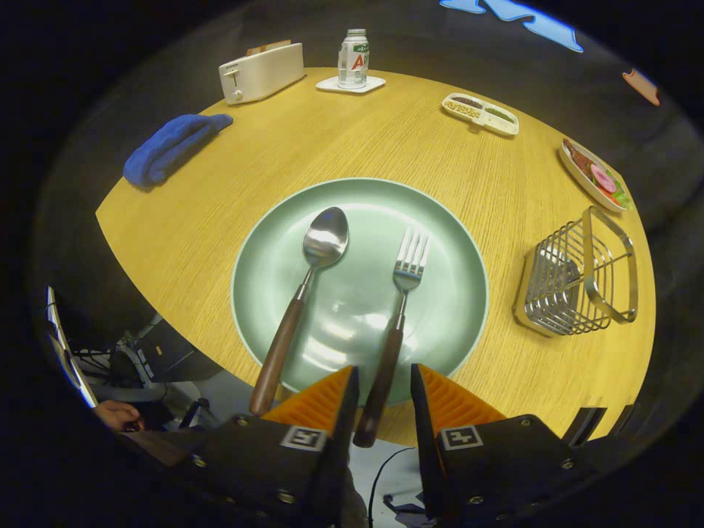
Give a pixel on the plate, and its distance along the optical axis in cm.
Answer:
[458, 242], 20.2 cm

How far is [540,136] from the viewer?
316 millimetres

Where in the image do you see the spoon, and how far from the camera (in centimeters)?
(303, 293), 18.3 centimeters

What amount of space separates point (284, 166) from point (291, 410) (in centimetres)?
30.2

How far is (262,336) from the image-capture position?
0.580 ft

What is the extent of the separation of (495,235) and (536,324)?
116 millimetres

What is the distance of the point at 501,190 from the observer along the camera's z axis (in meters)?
0.247

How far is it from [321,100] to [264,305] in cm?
44.5

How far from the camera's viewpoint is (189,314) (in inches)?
8.25

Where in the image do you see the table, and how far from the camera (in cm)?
[193,219], 25.9 cm

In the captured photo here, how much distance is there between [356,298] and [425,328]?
6.6cm

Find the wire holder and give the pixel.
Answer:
(578, 276)

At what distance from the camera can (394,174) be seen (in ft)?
0.874

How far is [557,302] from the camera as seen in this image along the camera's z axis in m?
0.141

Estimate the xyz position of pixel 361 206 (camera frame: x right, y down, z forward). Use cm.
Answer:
(0.8, -6.6, 23.3)

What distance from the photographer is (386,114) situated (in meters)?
0.326

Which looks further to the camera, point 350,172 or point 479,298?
point 350,172

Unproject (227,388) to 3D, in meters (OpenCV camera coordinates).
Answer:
(-0.607, 0.635, 0.862)

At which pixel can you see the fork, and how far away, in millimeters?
(395, 334), 167 millimeters

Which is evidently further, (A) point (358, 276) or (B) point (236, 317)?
(A) point (358, 276)

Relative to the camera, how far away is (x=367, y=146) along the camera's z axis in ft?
0.954

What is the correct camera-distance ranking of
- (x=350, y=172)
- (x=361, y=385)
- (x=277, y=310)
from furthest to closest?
(x=350, y=172), (x=277, y=310), (x=361, y=385)
